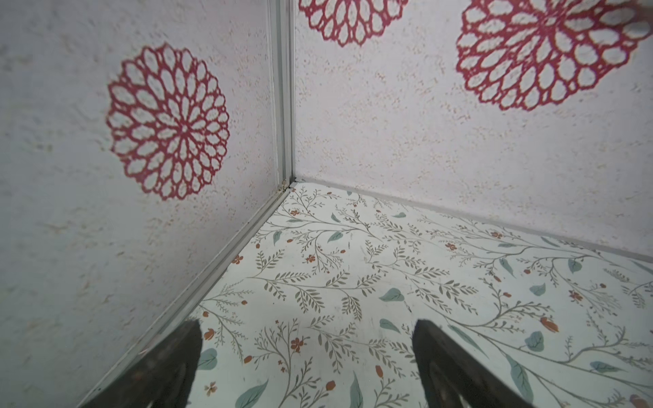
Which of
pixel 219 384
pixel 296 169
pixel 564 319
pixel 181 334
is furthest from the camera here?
pixel 296 169

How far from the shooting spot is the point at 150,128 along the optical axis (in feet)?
0.818

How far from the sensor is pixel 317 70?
436 mm

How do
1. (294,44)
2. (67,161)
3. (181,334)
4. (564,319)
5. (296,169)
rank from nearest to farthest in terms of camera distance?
(181,334)
(67,161)
(564,319)
(294,44)
(296,169)

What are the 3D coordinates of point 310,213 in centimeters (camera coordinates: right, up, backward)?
(0.5, -1.9, -42.1)

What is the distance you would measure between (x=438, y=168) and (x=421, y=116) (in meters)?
0.100

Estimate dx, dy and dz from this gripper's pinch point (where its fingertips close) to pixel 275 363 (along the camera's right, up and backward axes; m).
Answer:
(-0.031, -0.100, -0.134)

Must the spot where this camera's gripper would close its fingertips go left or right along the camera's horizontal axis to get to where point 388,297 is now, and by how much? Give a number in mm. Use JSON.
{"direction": "right", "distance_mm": 102}

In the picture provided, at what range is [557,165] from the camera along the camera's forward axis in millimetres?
370

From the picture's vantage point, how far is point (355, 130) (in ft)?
1.520

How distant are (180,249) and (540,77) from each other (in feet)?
1.851

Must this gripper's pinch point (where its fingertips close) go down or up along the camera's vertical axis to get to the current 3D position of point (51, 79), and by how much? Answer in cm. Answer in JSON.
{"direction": "up", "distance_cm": 13.8}

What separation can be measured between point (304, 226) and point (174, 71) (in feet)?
0.866

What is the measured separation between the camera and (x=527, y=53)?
32.1cm

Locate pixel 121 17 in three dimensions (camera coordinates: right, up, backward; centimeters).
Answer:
(-16.4, 15.4, -20.2)

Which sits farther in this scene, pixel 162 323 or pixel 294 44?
pixel 294 44

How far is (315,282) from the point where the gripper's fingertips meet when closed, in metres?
0.215

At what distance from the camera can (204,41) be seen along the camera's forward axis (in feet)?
0.940

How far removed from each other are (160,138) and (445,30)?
42.1 centimetres

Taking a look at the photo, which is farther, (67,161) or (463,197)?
(463,197)

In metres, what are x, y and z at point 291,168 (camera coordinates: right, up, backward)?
(-0.038, 0.076, -0.548)

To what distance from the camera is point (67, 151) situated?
189 mm

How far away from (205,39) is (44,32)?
0.158 m

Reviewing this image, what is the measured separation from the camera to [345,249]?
351mm

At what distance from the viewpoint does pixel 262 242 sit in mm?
360

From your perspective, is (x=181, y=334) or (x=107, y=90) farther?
(x=107, y=90)

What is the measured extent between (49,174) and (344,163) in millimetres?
439
